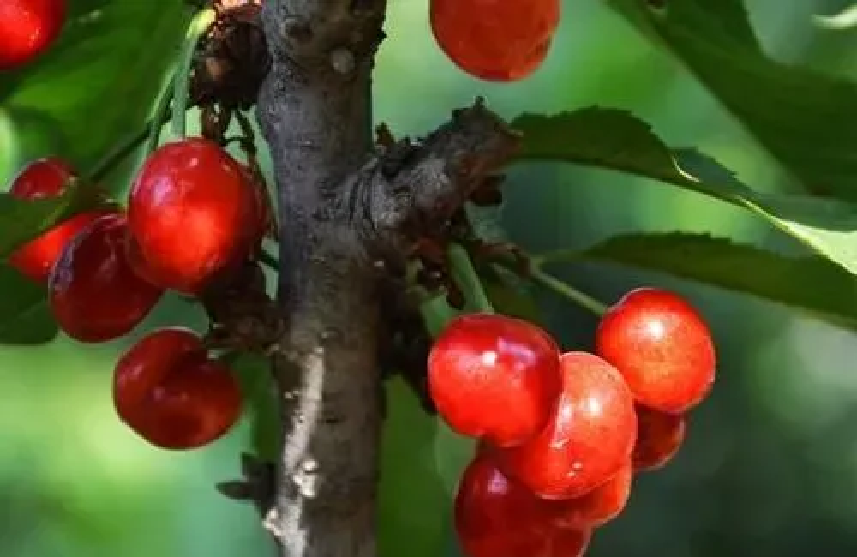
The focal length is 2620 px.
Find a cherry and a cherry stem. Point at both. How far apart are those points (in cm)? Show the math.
Cherry: pixel (192, 215), depth ≈ 36.2 cm
Cherry stem: pixel (187, 67), depth ≈ 38.3 cm
Difference across the image ≈ 2.2 cm
Depth difference = 38.3 - 36.2 = 2.1 cm
Total distance = sqrt(difference across the image^2 + depth difference^2) = sqrt(2.2^2 + 2.1^2) = 3.0 cm
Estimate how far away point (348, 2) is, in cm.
36.3
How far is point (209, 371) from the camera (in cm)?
40.4
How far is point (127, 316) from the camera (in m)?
0.389
